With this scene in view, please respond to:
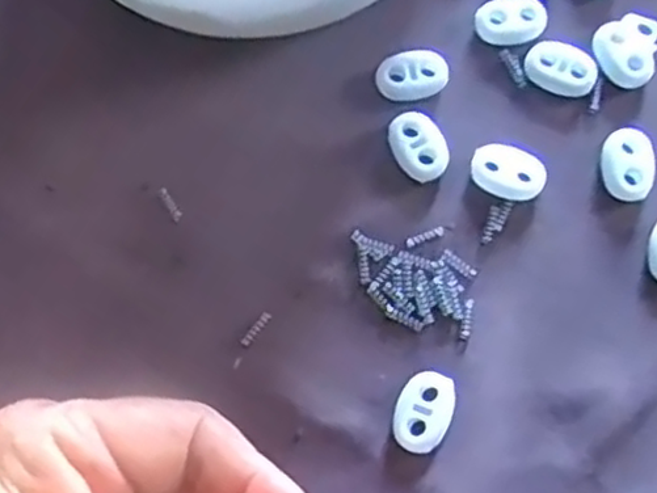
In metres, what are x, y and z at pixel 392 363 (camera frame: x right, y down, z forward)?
(0.019, 0.034, 0.252)

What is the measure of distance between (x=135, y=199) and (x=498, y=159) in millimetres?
112

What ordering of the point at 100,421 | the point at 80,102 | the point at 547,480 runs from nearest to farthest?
the point at 100,421, the point at 547,480, the point at 80,102

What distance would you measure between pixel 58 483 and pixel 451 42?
18.1 cm

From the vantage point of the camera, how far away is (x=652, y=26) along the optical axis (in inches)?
11.06

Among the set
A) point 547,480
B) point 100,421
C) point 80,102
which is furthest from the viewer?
point 80,102

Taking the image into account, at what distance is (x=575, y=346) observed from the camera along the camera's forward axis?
10.00 inches

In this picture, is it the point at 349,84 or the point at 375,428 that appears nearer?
the point at 375,428

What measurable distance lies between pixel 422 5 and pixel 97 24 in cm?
10.5

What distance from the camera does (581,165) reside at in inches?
10.69

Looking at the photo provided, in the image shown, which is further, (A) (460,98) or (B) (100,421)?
(A) (460,98)

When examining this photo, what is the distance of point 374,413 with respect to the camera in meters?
0.247

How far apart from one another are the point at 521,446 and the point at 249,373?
8.0cm

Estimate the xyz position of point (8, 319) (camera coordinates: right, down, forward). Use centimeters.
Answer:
(-9.6, 2.2, 25.5)

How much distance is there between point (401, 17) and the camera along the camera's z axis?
0.920 ft

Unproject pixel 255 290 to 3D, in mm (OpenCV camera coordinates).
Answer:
(-22, 13, 256)

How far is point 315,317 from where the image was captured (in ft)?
0.837

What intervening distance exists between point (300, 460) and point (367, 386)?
29 millimetres

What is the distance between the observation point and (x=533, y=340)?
0.254 meters

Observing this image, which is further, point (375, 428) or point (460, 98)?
point (460, 98)

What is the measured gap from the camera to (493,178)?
265mm

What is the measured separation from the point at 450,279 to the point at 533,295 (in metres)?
0.025

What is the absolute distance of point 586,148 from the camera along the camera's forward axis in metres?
0.273
